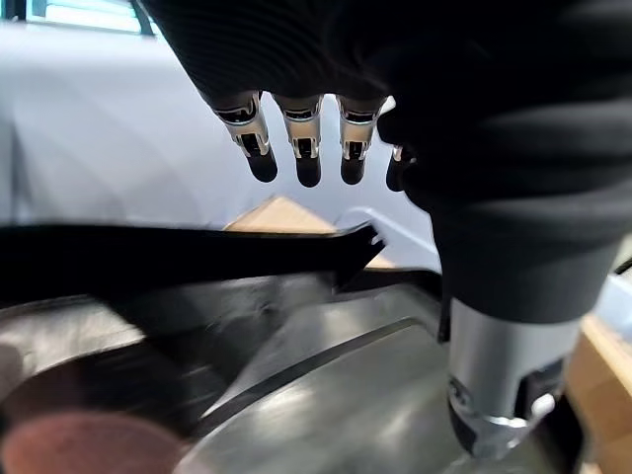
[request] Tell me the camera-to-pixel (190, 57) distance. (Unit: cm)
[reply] The camera is 7.4 centimetres from pixel (190, 57).
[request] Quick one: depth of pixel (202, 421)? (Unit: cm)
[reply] It's roughly 12.6 centimetres from the lens.
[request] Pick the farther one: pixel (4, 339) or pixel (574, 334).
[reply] The more distant is pixel (4, 339).
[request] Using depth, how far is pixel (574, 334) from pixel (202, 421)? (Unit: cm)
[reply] Straight line: 12.9 centimetres.
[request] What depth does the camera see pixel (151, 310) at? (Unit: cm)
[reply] Estimated at 15.2 centimetres.
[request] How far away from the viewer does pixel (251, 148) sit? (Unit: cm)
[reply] I'd say 14.9 centimetres.
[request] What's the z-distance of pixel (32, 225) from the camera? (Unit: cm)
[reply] That's 12.5 centimetres.
